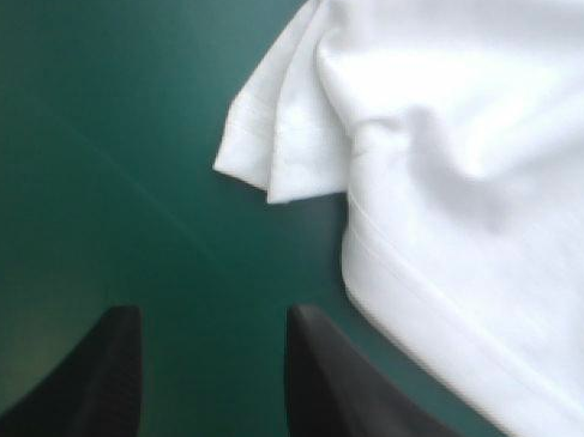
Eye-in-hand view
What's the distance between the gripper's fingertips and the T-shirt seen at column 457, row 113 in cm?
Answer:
13.3 cm
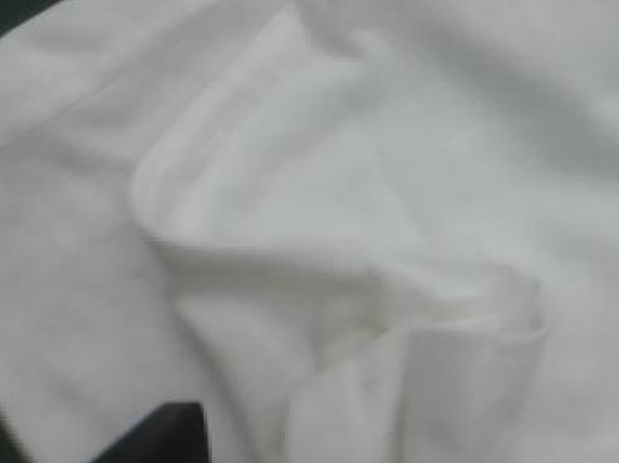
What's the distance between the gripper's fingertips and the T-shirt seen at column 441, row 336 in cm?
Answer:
7.4 cm
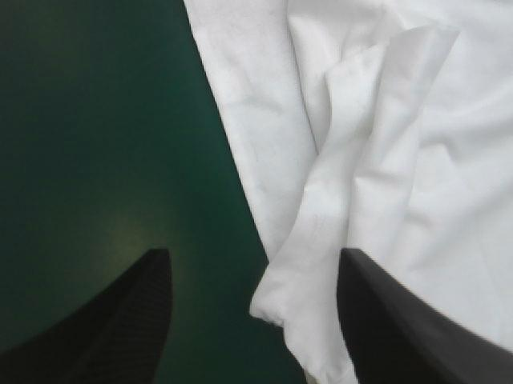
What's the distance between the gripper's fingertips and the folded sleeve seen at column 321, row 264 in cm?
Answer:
13.0 cm
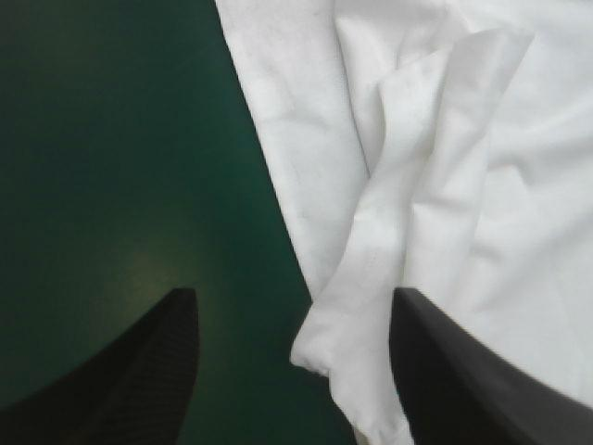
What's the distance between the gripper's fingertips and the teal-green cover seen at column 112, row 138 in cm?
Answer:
17.6 cm
